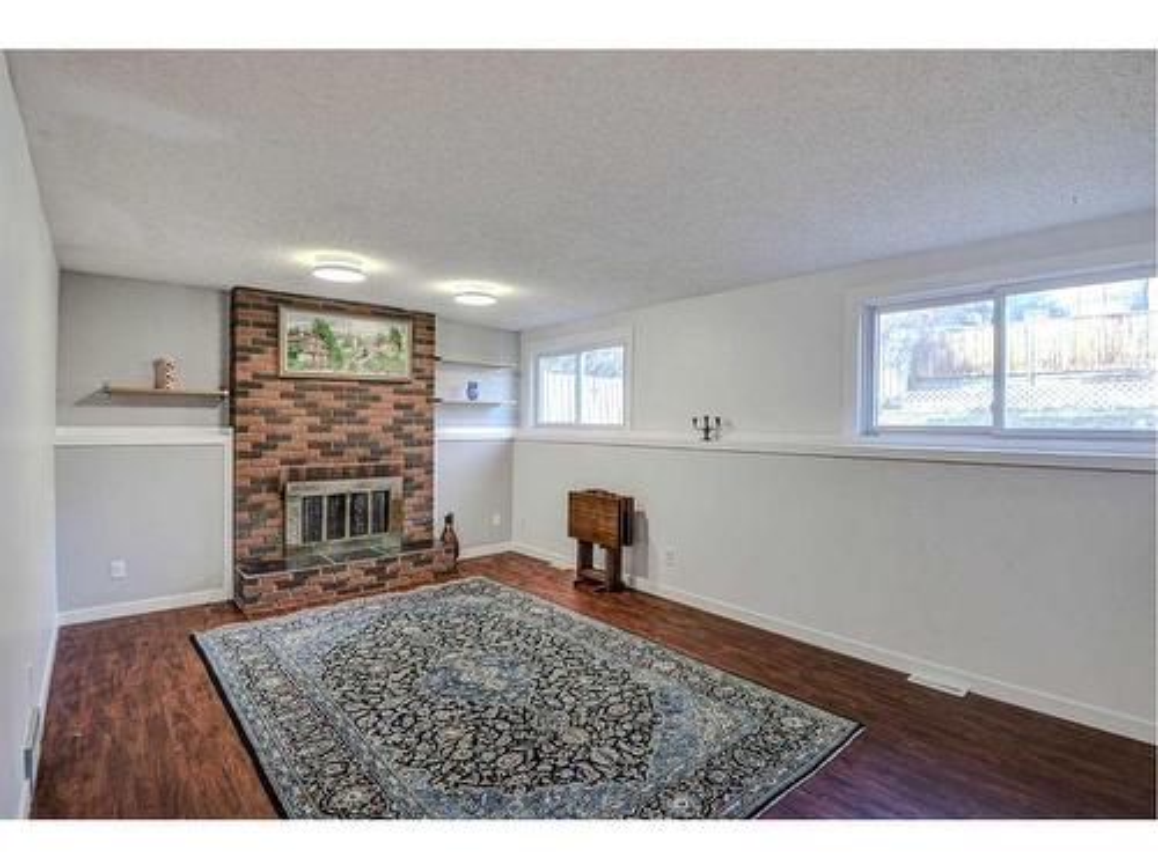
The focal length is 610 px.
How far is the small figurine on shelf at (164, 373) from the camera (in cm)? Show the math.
Edges: (164, 356), (164, 390)
Real size ≈ 23.3 cm
Apparent size = 390 - 356 = 34 px
Distance = focal length × real size / apparent size = 610 × 23.3 / 34 = 418.0 cm
